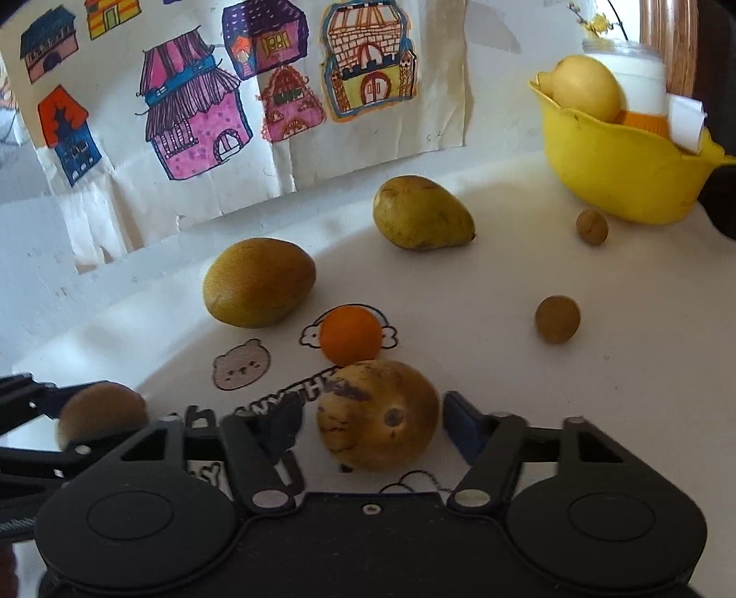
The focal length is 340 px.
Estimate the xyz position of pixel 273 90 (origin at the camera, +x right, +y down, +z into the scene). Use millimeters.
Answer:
(-71, -164, 202)

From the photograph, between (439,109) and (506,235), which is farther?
(439,109)

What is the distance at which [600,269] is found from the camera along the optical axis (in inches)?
8.42

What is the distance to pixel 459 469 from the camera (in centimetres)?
14.5

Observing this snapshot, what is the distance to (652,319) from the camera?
0.583ft

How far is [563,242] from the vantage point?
0.777 feet

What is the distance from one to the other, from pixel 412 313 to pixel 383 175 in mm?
156

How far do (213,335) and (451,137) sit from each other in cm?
27.9

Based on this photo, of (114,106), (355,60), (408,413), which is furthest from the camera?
(355,60)

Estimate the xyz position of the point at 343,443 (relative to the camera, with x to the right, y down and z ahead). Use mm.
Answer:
(-11, 48, 126)

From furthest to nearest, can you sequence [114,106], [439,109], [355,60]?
1. [439,109]
2. [355,60]
3. [114,106]

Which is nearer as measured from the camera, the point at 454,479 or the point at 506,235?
the point at 454,479

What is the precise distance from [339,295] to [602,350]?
173 millimetres

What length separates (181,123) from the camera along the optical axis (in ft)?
0.63

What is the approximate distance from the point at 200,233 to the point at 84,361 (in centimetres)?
15.2

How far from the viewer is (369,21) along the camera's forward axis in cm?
19.2

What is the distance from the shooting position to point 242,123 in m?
0.21

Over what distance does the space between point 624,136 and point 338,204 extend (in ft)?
0.81

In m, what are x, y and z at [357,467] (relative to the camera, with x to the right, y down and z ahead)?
(-0.006, 0.061, 0.131)

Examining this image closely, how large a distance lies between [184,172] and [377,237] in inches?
6.35

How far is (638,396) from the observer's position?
14.8 cm

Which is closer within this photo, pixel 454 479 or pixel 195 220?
pixel 454 479

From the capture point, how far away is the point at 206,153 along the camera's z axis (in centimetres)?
21.6
